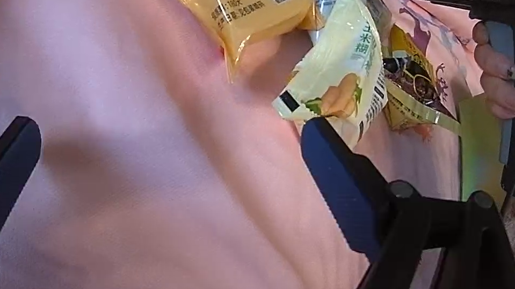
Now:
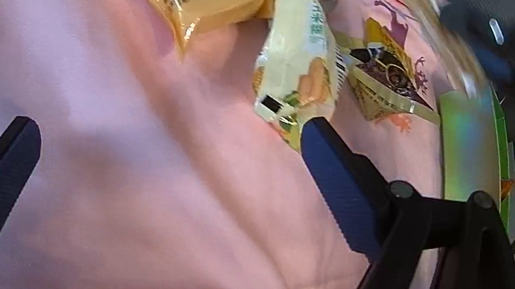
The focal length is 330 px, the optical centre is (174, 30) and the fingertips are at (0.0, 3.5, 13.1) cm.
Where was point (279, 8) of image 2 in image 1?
[329, 22]
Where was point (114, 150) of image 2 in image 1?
[139, 165]
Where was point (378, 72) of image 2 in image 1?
[406, 82]
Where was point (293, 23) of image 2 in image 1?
[339, 38]
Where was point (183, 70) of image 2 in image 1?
[227, 87]
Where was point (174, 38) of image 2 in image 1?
[224, 55]
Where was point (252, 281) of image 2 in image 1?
out of view
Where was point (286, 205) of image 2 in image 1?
[315, 219]
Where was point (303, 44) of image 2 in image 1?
[343, 60]
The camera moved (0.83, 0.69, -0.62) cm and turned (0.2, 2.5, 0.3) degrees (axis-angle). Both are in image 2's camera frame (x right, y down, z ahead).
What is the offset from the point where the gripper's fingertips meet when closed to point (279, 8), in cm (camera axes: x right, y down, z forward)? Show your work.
In image 1: (329, 22)
Lens distortion: too large to triangulate
Estimated depth ≈ 17.7 cm
Right of the camera ≈ 5.9 cm
Down from the camera ≈ -1.2 cm
From the fingertips = (right, down, depth) - fingertips = (5.9, -1.2, 17.7) - (0.0, 3.5, 13.1) = (5.9, -4.7, 4.6) cm
Between the fingers? no
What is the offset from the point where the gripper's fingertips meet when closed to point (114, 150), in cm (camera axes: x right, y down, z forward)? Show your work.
In image 1: (139, 165)
Lens distortion: too large to triangulate
Estimated depth ≈ 13.1 cm
Right of the camera ≈ -2.5 cm
Down from the camera ≈ 5.1 cm
From the fingertips = (right, down, depth) - fingertips = (-2.5, 5.1, 13.1) - (0.0, 3.5, 13.1) = (-2.5, 1.6, 0.0) cm
Between the fingers? maybe
